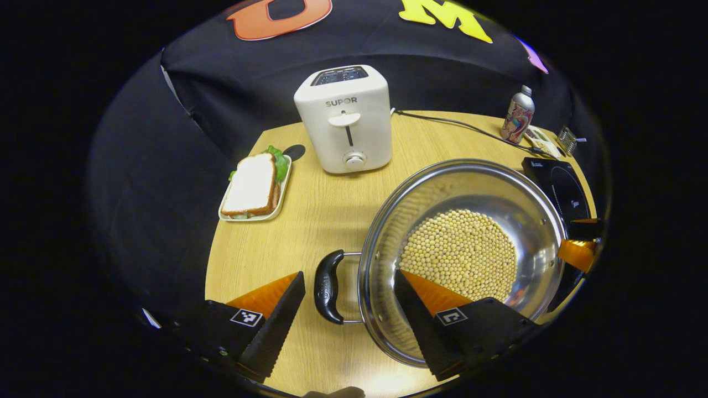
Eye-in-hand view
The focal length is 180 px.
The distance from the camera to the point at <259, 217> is 0.24 m.
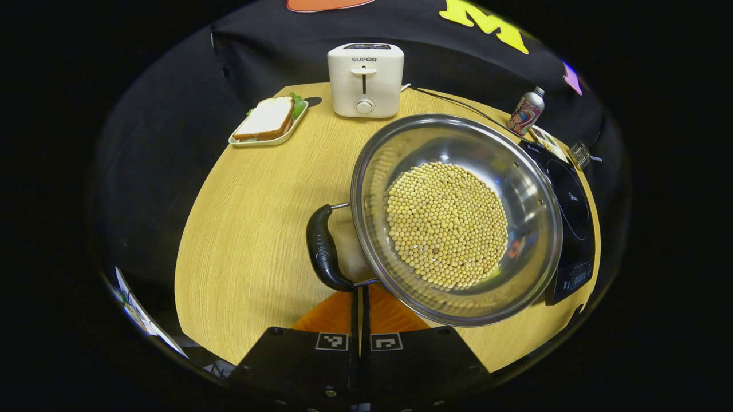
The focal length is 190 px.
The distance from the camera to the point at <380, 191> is 0.21 m.
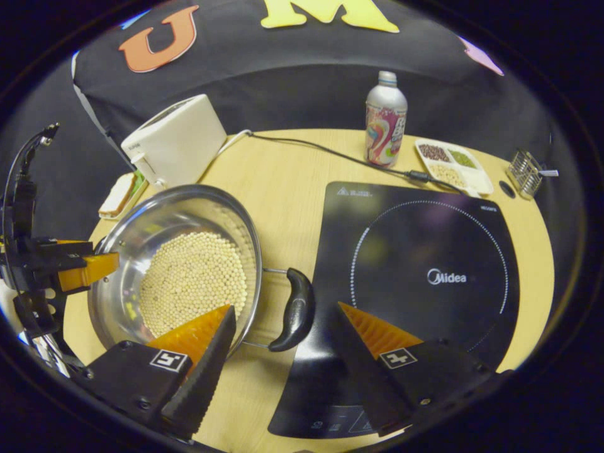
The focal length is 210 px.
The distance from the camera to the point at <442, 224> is 0.20 m.
